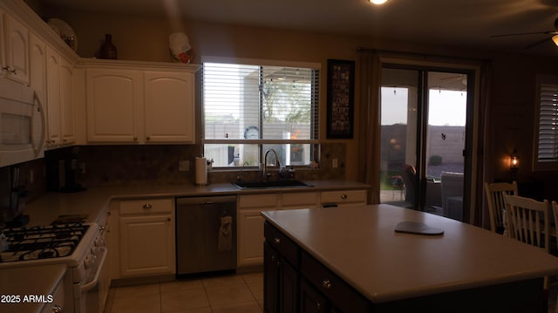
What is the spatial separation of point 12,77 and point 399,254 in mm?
2191

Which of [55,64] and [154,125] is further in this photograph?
[154,125]

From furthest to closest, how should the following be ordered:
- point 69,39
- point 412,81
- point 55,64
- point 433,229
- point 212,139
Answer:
point 412,81 > point 212,139 > point 69,39 > point 55,64 > point 433,229

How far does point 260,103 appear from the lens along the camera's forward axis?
177 inches

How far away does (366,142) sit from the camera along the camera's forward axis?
4777mm

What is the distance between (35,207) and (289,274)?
204cm

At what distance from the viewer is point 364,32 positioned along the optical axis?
15.2 feet

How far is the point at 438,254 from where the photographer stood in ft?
5.96

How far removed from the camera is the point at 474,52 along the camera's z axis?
5.38 m

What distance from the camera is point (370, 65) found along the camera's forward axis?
4.78m

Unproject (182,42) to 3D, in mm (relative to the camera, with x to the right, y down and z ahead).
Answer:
(-988, -1172, 3930)

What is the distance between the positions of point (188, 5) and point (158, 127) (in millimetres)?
1222

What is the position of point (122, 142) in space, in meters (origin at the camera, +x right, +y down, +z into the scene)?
(-1.53, -0.14, 3.74)

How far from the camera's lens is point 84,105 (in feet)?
11.9

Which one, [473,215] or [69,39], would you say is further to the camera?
[473,215]

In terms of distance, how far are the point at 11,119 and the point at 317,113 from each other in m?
3.38

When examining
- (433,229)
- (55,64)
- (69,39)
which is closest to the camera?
(433,229)

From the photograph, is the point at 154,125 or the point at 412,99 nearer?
the point at 154,125

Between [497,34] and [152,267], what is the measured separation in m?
4.74

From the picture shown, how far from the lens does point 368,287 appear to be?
142cm

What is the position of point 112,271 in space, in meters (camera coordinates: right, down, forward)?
(-1.54, 1.06, 3.53)

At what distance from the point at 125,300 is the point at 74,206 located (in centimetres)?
98

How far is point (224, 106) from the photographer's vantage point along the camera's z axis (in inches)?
172
